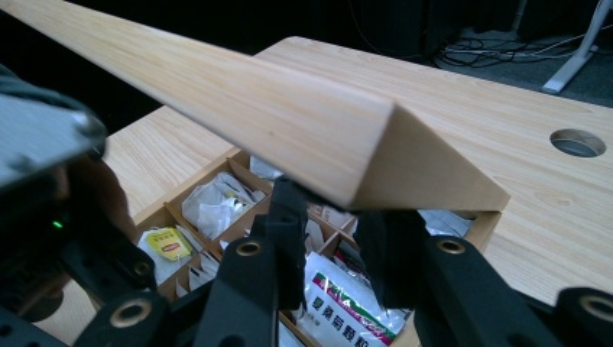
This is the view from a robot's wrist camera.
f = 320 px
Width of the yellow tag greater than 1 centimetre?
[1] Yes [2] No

[1] Yes

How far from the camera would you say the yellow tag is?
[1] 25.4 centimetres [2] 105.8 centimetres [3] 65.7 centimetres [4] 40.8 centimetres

[1] 25.4 centimetres

